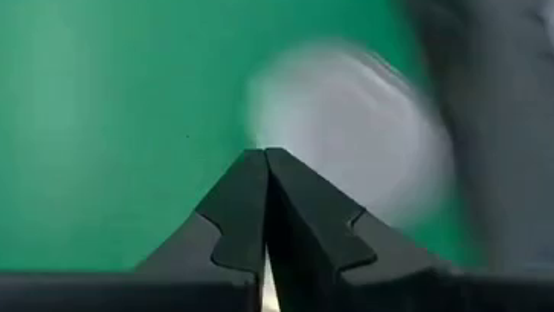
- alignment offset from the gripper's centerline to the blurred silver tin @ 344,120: right 0.059 m, then down 0.061 m
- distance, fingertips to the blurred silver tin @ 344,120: 0.189 m
